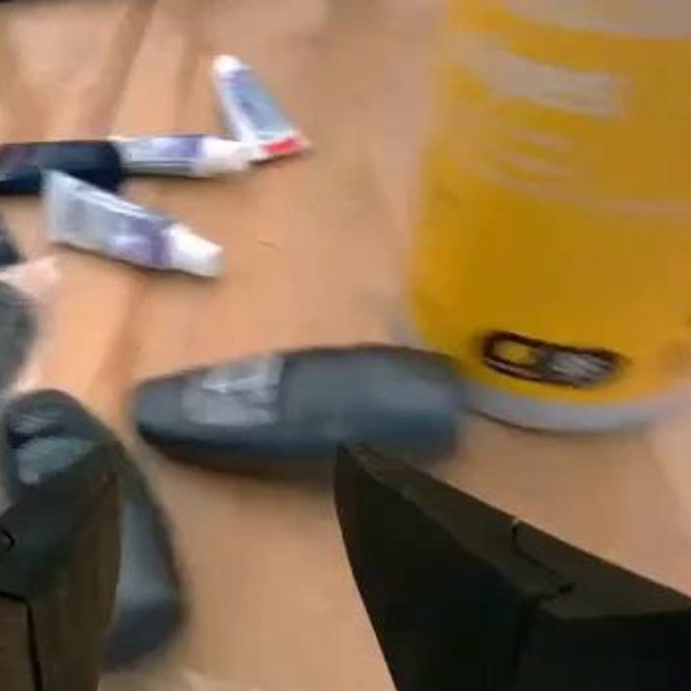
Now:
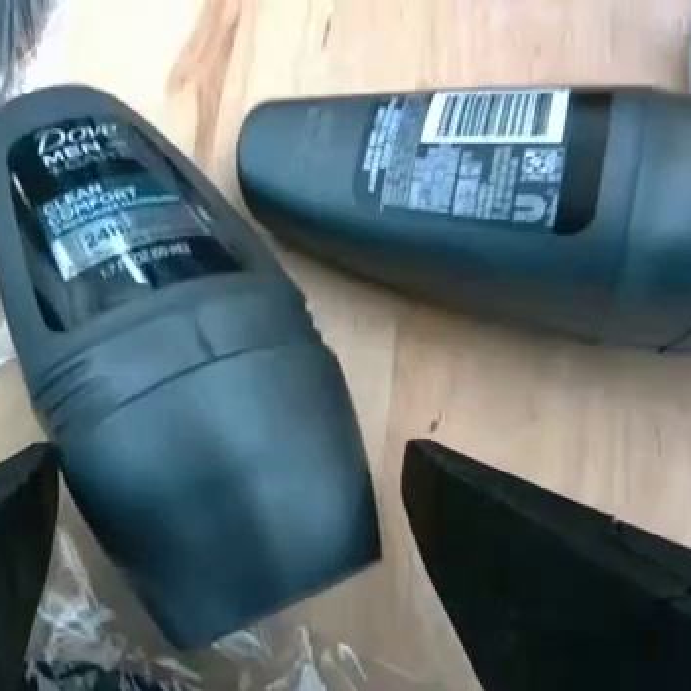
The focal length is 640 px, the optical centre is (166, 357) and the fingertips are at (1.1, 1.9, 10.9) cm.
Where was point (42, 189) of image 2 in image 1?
[17, 447]
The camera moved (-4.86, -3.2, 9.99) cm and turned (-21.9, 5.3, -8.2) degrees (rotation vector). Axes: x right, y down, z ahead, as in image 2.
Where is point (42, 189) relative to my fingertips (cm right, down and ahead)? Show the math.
In image 1: (17, 447)
Lens distortion: small
With the camera's turn undone = (17, 447) rotated by (21.9, -5.3, 8.2) degrees = (-46, 170)
Parallax in x = -46 - 42 = -88 px
Pixels from centre = -46 - 166 = -212 px
Depth = (focal length * move right - pixels from centre * move ahead) / parallax = (640 * (-4.86) - (-212) * 9.99) / (-88) = (-3110.4 - (-2117.88)) / (-88) = -992.52 / (-88) = 11.3 cm
Right of the camera = (x - centre x) * depth / focal length = (42 - 166) * 11.3 / 640 = -2.2 cm
Down from the camera = (y - centre y) * depth / focal length = (189 - 357) * 11.3 / 640 = -3.0 cm
Offset = (right, down, depth) - fingertips = (-2.2, -3.0, 11.3) - (1.1, 1.9, 10.9) = (-3.3, -4.9, 0.4) cm
Would closing now pinch that exact spot? no
